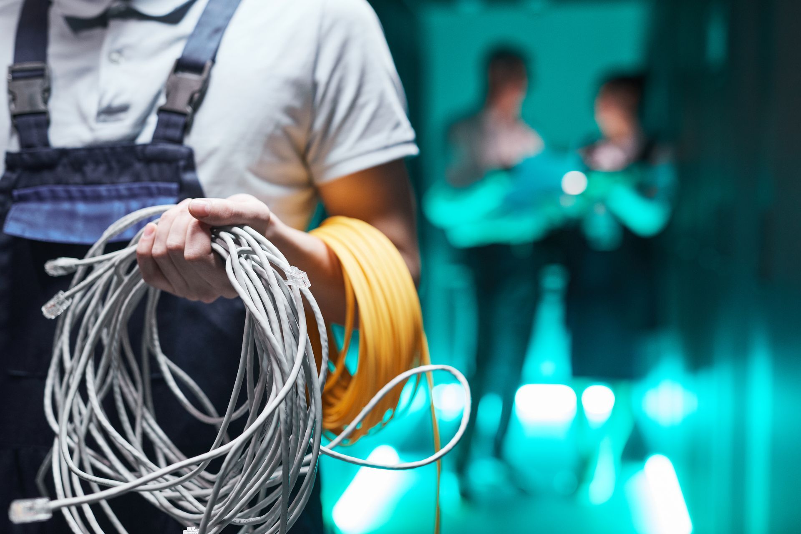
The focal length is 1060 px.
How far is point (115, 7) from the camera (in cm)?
203.5
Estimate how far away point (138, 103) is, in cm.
198.5
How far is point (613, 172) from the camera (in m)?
4.726
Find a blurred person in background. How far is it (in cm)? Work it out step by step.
Position in the image: (497, 258)
Endpoints: (469, 495), (497, 50)
Size in pixels = sqrt((497 - 469)^2 + (495 - 50)^2) = 446 px
Physical size: about 172.0 cm
Distance from the camera = focal length * physical size / size in pixels = 1060 * 172.0 / 446 = 408.8 cm
